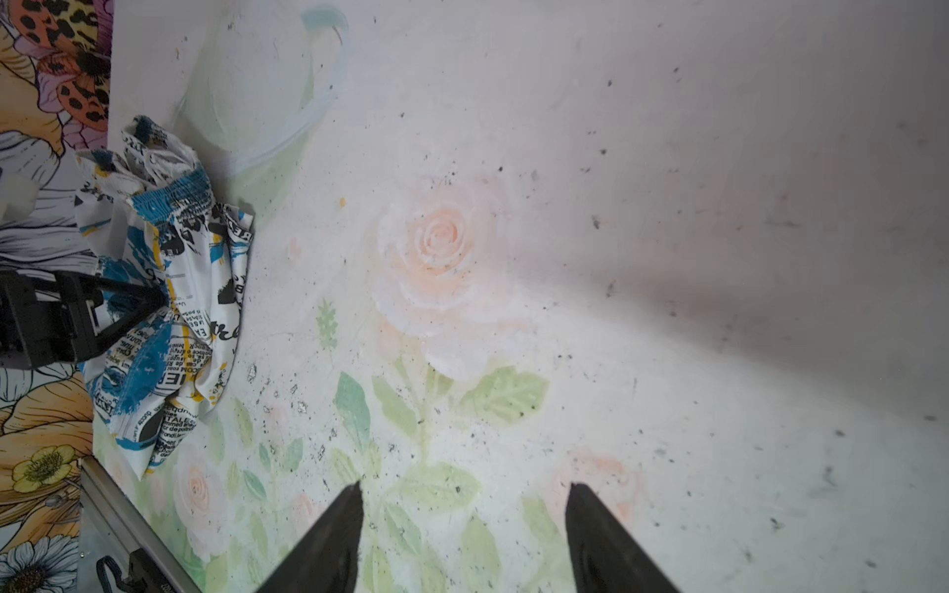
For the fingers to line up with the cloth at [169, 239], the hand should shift 9.6 inches to the left.
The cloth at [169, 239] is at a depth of 10.9 inches.
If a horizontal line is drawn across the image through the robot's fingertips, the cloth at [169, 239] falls above it.
